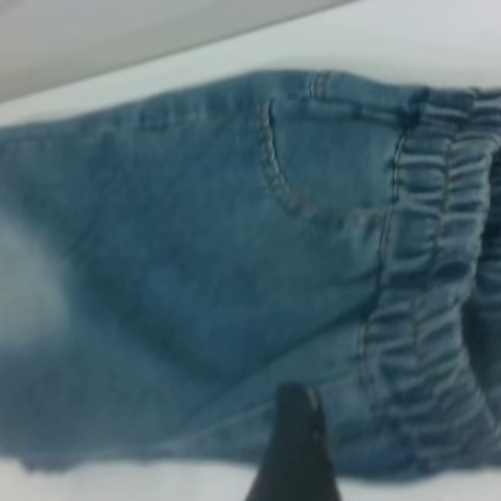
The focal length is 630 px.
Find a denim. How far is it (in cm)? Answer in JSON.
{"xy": [122, 271], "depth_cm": 38.7}
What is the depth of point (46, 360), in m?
0.407
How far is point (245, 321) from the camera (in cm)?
32.5
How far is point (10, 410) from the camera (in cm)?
41.5
